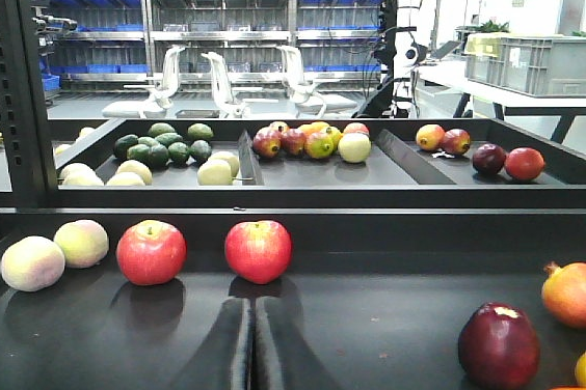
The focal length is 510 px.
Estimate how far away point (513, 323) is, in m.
0.508
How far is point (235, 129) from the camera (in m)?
1.610
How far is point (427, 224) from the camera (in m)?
0.839
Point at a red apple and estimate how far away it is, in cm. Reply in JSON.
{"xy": [259, 247], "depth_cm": 72.1}
